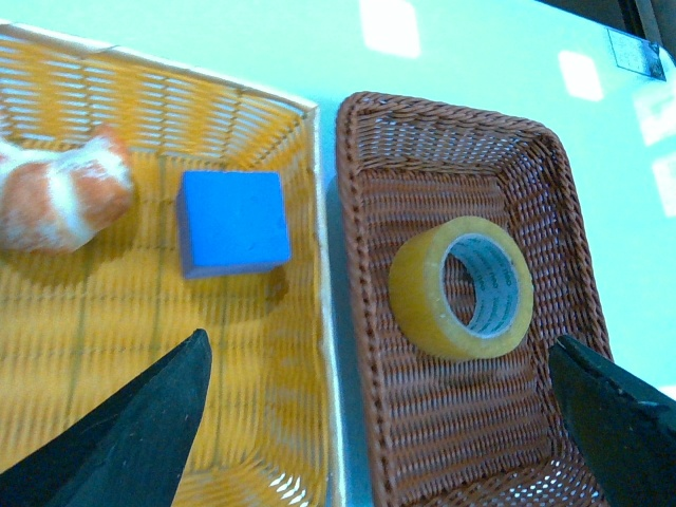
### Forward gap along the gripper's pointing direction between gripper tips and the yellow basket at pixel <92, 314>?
Something like 132 mm.

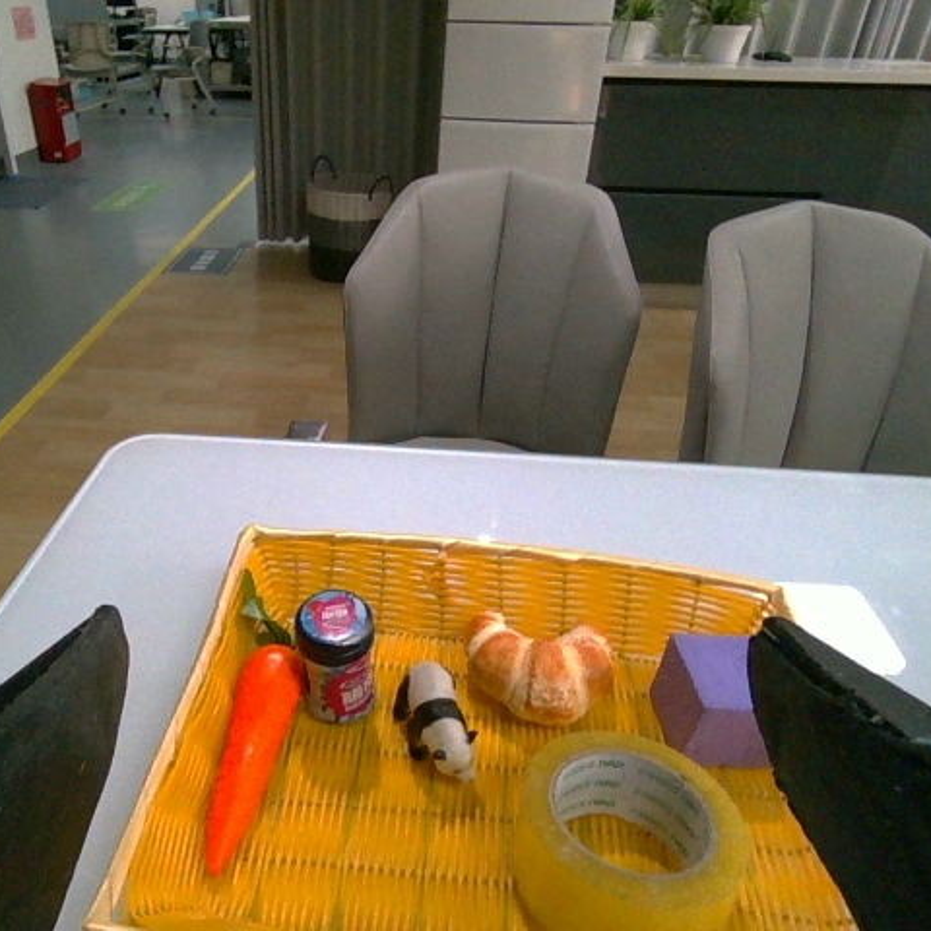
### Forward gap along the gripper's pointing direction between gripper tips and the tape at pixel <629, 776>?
Something like 209 mm.

